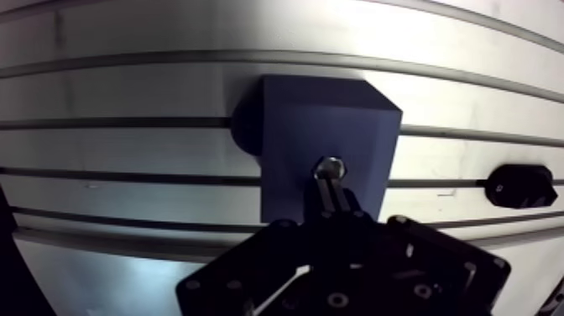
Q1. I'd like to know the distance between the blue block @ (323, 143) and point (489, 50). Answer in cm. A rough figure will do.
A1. 18cm

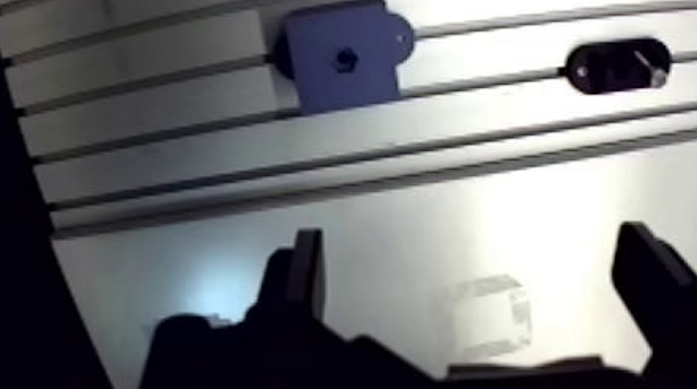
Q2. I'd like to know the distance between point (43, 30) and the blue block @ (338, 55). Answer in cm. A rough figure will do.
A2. 28cm

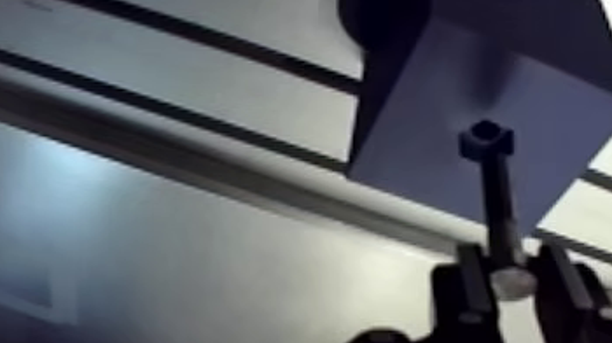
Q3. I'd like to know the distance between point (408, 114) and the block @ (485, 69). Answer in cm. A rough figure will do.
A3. 3cm

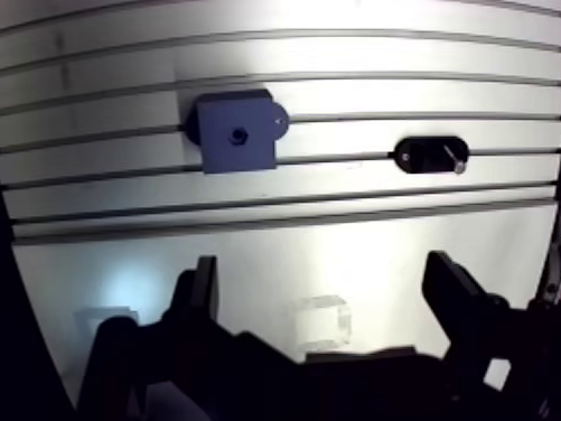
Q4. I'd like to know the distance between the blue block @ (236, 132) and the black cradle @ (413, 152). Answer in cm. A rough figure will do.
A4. 22cm

